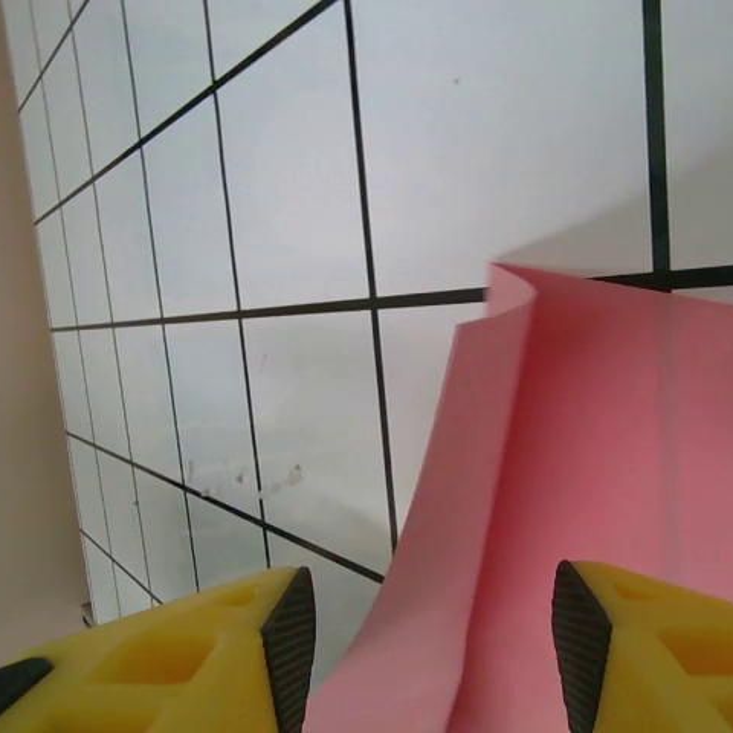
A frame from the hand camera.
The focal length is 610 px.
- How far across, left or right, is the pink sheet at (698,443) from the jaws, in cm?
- Looks like 5.6 centimeters right.
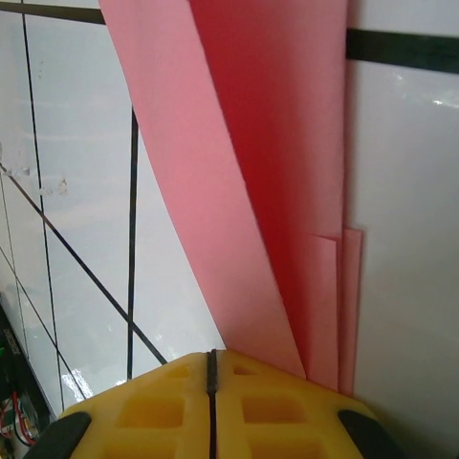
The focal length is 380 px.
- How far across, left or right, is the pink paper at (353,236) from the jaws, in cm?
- Looks like 2.2 centimeters right.
